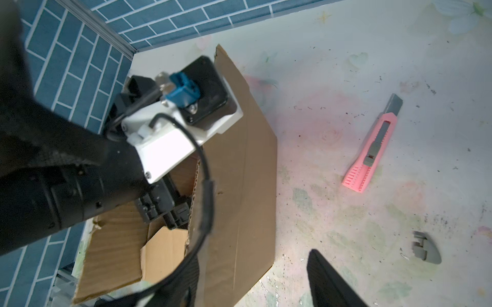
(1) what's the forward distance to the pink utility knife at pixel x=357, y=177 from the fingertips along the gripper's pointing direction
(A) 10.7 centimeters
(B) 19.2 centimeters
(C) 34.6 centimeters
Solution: B
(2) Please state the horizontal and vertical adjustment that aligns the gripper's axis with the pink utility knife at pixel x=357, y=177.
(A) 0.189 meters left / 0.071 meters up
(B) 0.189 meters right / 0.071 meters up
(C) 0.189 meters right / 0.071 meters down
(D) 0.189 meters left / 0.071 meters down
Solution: C
